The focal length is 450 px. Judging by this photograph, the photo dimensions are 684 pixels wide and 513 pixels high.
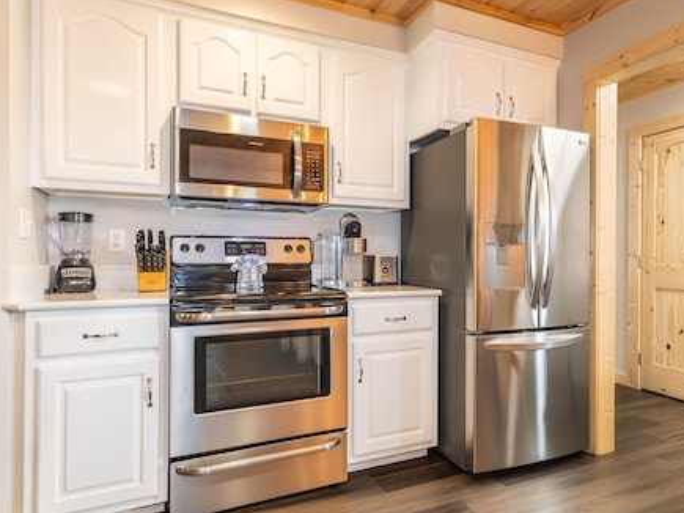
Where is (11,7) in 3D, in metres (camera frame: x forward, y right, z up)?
(1.78, -1.24, 0.94)

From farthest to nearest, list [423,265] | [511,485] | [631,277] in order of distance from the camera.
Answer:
[631,277], [423,265], [511,485]

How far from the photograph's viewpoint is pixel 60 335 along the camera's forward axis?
68.9 inches

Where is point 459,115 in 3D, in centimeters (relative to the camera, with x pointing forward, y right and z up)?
(252, 67, 80)

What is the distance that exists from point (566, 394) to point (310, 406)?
139 cm

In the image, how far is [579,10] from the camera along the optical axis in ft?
8.49

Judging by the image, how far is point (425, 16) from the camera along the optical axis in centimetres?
253

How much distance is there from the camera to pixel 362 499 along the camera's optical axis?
2.04m

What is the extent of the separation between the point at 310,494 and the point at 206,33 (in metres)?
2.27

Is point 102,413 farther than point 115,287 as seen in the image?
No

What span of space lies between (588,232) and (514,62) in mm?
1112

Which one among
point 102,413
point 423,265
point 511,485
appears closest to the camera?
point 102,413

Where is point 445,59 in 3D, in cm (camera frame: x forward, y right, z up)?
(248, 58, 110)

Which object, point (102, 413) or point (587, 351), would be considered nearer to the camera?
point (102, 413)

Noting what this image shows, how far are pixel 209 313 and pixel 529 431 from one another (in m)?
1.70

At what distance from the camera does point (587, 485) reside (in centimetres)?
213

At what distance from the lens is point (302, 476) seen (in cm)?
207

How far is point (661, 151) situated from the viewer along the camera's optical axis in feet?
11.6

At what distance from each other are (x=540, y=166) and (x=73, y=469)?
247 centimetres

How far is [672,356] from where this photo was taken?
3424 mm

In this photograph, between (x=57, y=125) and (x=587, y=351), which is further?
(x=587, y=351)

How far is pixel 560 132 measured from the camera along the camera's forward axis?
2.32m

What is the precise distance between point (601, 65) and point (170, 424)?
2885 millimetres
